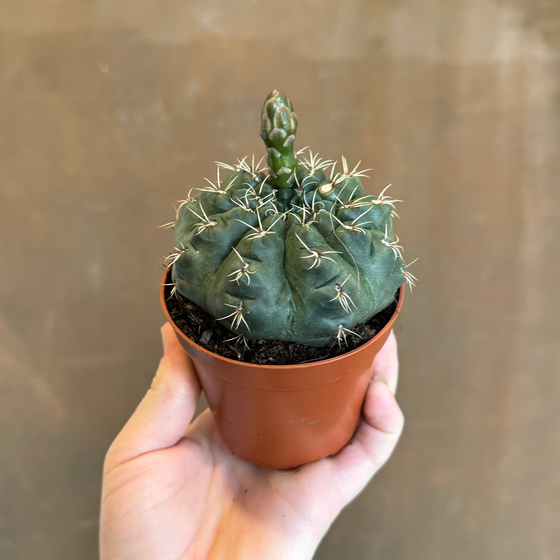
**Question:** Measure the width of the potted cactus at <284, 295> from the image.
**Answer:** ~0.086 metres

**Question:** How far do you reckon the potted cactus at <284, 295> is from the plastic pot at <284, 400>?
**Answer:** ~0.046 metres

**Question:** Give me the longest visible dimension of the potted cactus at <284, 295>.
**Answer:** ~0.131 metres

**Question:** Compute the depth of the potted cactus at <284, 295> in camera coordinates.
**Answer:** ~0.218 metres

